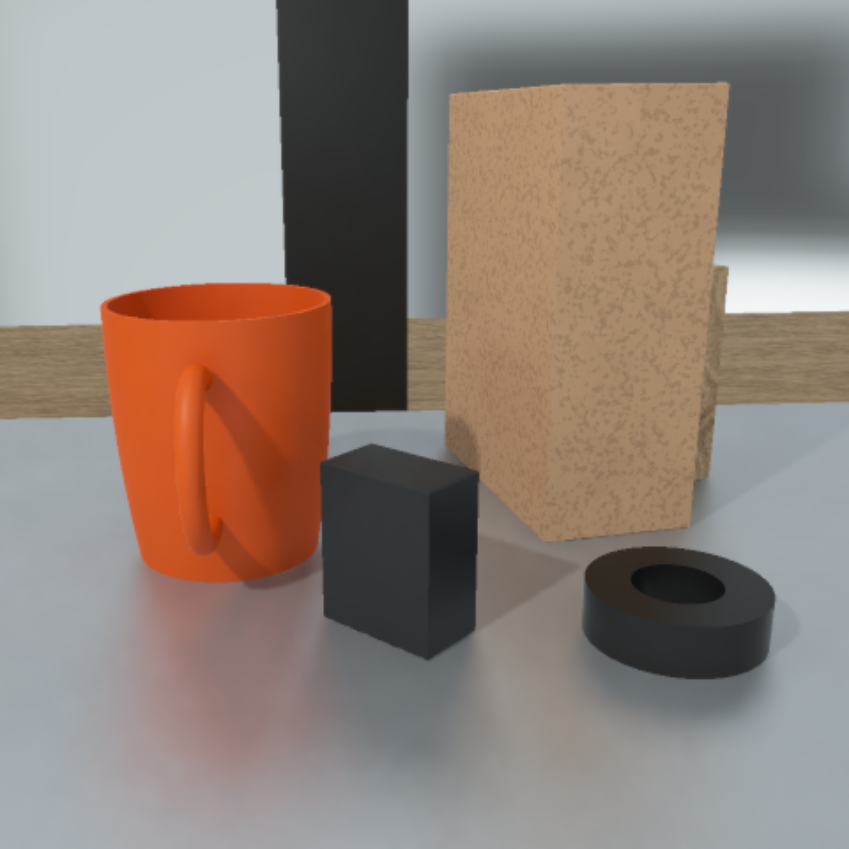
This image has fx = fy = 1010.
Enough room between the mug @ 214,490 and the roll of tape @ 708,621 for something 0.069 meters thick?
Yes
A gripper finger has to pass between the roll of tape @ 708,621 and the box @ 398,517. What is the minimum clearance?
0.039 meters
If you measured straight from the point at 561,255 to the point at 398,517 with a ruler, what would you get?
0.136 meters
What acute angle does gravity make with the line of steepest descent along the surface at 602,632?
0°
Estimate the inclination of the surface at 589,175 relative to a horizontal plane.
90°
